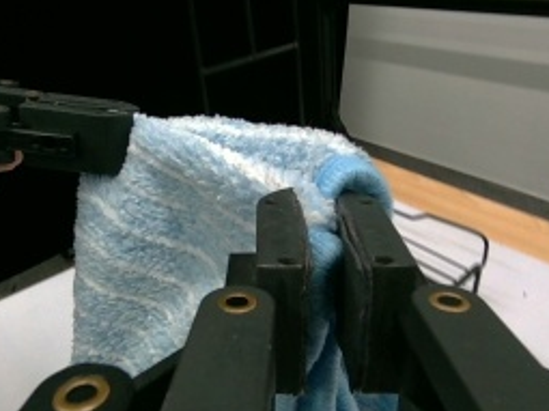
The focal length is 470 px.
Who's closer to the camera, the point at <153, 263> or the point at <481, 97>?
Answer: point at <153, 263>
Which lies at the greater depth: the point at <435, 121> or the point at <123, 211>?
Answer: point at <435, 121>
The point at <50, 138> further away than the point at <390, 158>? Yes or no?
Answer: no
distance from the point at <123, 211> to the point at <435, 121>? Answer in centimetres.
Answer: 161.5
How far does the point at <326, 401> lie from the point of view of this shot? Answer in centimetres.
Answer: 9.6
